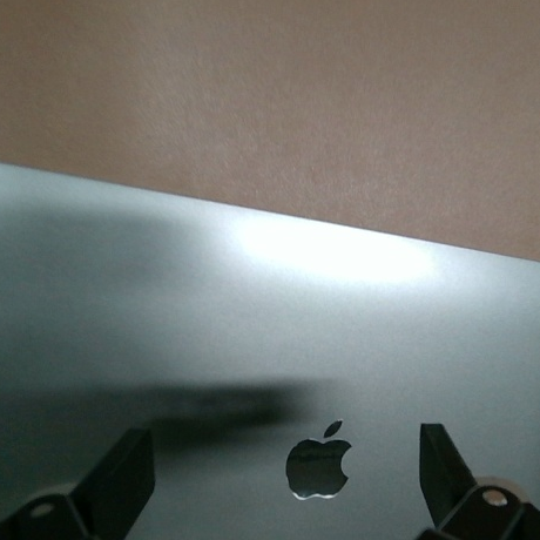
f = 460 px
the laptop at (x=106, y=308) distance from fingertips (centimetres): 8.3
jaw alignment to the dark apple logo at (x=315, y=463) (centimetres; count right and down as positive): 0.9, 3.1
